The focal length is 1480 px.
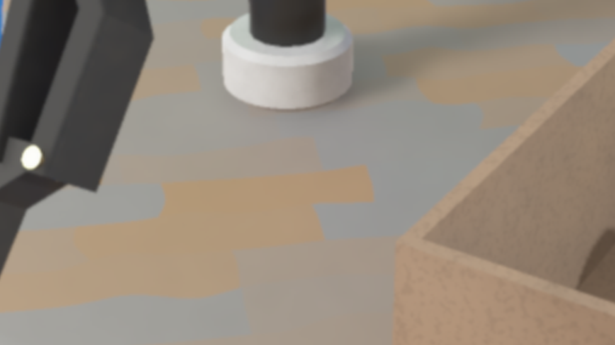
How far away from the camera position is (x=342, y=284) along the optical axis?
706 millimetres

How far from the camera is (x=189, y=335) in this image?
2.207 ft

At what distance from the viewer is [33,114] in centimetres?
33.3

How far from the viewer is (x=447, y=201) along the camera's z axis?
1.778ft

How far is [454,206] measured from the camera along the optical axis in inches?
21.21

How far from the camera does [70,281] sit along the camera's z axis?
710mm

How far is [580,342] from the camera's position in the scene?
1.617 ft

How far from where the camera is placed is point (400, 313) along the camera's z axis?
0.533m
